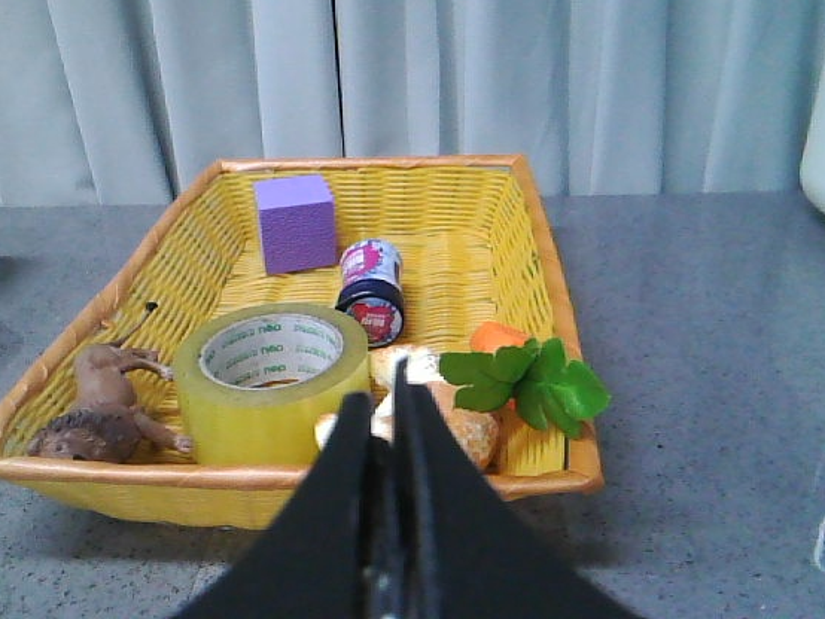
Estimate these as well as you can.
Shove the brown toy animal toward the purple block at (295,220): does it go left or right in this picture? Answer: Right
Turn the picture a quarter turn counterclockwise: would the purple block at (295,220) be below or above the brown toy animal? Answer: Above
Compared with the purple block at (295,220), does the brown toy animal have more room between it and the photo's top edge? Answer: Yes
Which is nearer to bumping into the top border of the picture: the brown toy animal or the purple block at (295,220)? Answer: The purple block
